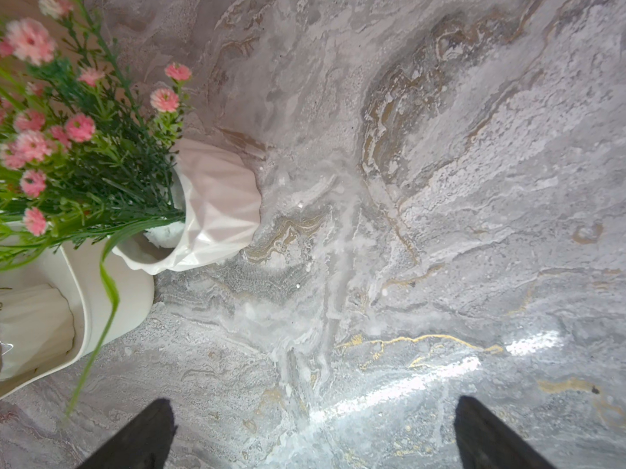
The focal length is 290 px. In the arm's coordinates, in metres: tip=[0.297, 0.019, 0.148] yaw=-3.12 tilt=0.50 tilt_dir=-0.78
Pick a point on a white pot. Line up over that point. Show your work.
White pot: at (218, 182)
Going straight down, the gripper lands at: (375, 299)
Gap right in the picture ≈ -0.098 m
Gap up in the picture ≈ 0.080 m
Picture right, in the arm's axes = (cos(yaw), sin(yaw)) = (cos(-3.12), sin(-3.12)) = (-1.000, -0.022)
Picture up, in the arm's axes = (-sin(yaw), cos(yaw)) = (0.022, -1.000)
Move = gap right × picture right + gap up × picture up = -0.098 × (-1.000, -0.022) + 0.080 × (0.022, -1.000) = (0.100, -0.078) m
New position = tip + move = (0.297, 0.019) + (0.100, -0.078) = (0.397, -0.059) m
Distance to move = √(0.100² + (-0.078)²) = 0.127 m
Lined up before moving (within 0.02 m)? 0.127 ≥ 0.02, so no
